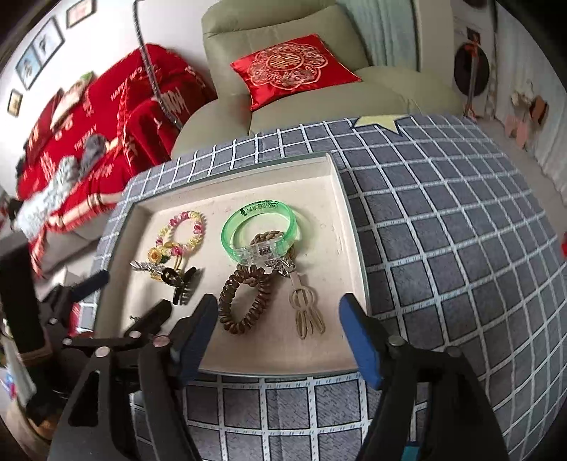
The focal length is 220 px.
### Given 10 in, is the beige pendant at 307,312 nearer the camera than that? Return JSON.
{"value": true}

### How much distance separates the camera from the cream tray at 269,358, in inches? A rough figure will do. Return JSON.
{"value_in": 6}

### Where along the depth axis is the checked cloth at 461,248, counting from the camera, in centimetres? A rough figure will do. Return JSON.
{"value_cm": 16}

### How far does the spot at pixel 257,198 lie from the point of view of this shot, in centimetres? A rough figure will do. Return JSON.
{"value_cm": 26}

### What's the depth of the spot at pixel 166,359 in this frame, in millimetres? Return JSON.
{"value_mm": 66}

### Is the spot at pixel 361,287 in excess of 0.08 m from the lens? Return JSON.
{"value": true}

